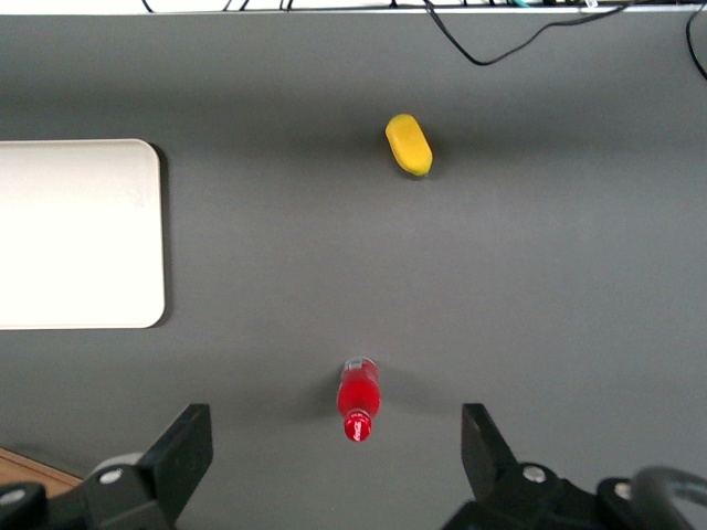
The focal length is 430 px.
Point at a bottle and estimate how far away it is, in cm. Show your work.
Pixel: (359, 394)
Opposite edges: (337, 399), (380, 399)
Size in the image = 380 - 337 = 43 px
True size ≈ 5.0 cm
Distance from the camera = focal length * true size / size in the image = 430 * 5.0 / 43 = 50.0 cm
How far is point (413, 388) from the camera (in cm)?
62.1
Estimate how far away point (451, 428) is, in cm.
62.4
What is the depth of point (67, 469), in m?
0.628
